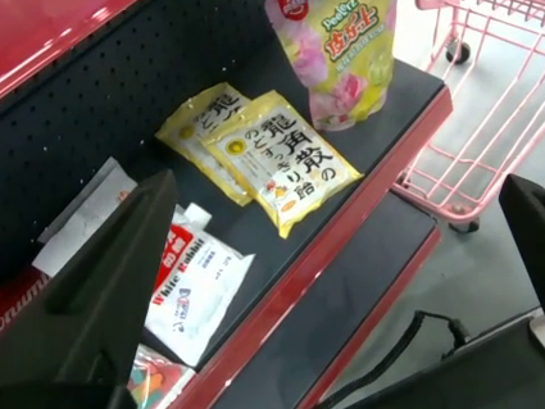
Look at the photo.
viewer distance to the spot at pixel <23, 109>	480 millimeters
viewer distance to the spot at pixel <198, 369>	462 millimeters
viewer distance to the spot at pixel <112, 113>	557 millimeters
